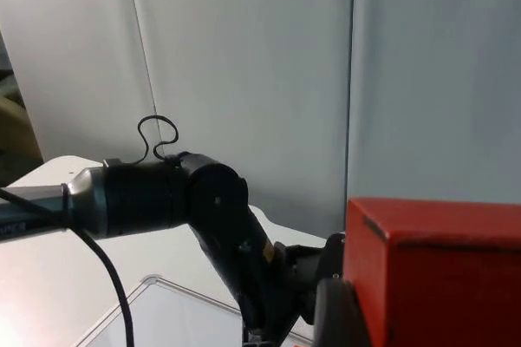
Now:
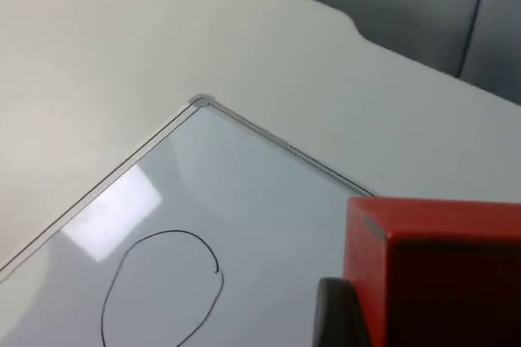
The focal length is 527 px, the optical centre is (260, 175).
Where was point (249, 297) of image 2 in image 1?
out of view
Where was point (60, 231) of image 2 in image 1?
out of view
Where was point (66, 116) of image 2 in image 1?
[38, 305]
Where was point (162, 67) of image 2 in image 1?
[116, 259]
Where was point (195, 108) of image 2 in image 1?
[146, 285]
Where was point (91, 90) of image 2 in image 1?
[58, 283]
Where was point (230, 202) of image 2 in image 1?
out of view
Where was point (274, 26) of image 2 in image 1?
hidden
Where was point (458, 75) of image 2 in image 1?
hidden
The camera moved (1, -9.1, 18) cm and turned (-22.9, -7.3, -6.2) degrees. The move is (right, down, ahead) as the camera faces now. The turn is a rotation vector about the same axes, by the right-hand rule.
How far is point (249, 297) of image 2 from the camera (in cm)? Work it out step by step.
Same point in image 1: out of view, so can't triangulate
Estimated depth ≈ 46.5 cm
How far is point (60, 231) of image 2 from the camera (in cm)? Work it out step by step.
Same point in image 1: out of view, so can't triangulate
Estimated depth ≈ 52.0 cm
